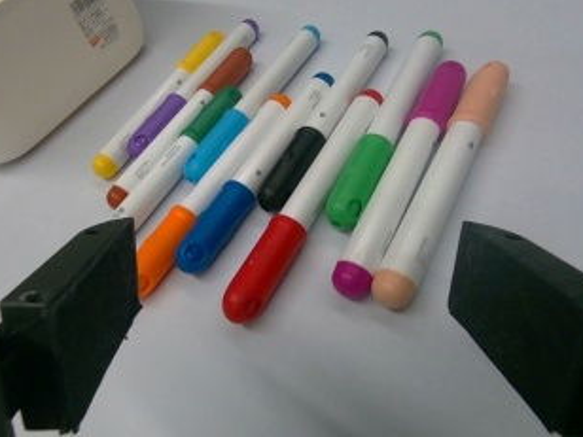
Operator: Planning a pinch grasp on the magenta marker at (396, 184): how wide is it? Reply in plain English.
Robot: The magenta marker at (396, 184): about 0.013 meters.
Operator: What distance separates the magenta marker at (396, 184) from the camera? Reply in plain English.
Robot: It's 0.174 meters away.
Operator: how far away is the magenta marker at (396, 184) from the peach marker at (441, 184)
Reply in plain English.
Robot: About 0.018 meters, straight-line.
Operator: What distance is the red marker at (298, 222) from the camera at? Reply in plain English.
Robot: About 0.175 meters.
